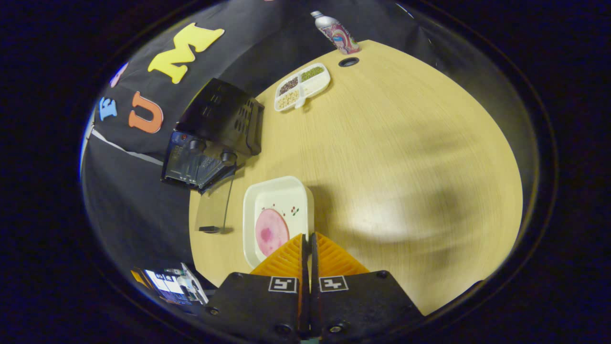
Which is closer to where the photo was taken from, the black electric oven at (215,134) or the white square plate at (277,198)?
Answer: The white square plate
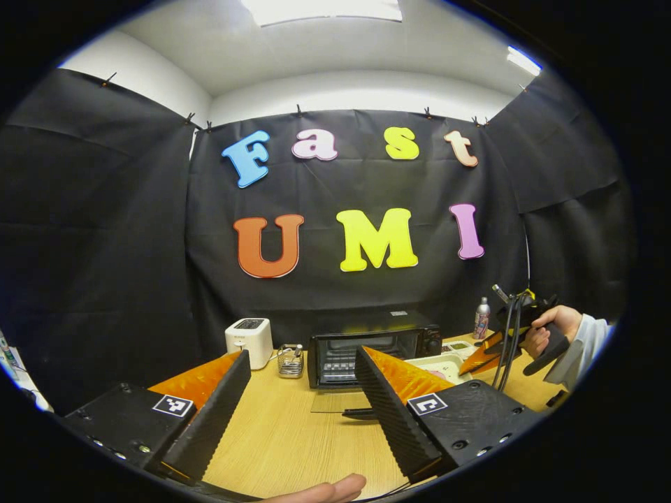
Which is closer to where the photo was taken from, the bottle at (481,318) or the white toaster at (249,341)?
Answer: The white toaster
